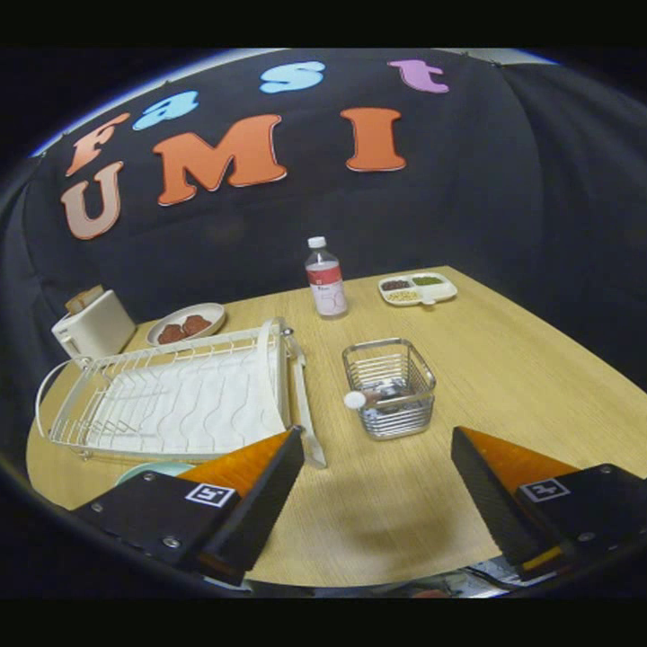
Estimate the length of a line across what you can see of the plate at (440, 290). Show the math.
Actual size ≈ 15.7 cm
Edges: (381, 293), (452, 283)
Apparent size = sqrt((452 - 381)^2 + (293 - 283)^2) = 72 px
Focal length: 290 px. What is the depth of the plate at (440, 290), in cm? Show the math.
Distance from the camera = focal length * actual size / apparent size = 290 * 15.7 / 72 = 63.2 cm
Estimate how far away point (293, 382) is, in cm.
39.3
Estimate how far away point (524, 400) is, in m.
0.330
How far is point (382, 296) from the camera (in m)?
0.631
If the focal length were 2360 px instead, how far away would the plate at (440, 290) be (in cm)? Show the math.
Distance from the camera = focal length * actual size / apparent size = 2360 * 15.7 / 72 = 514.6 cm
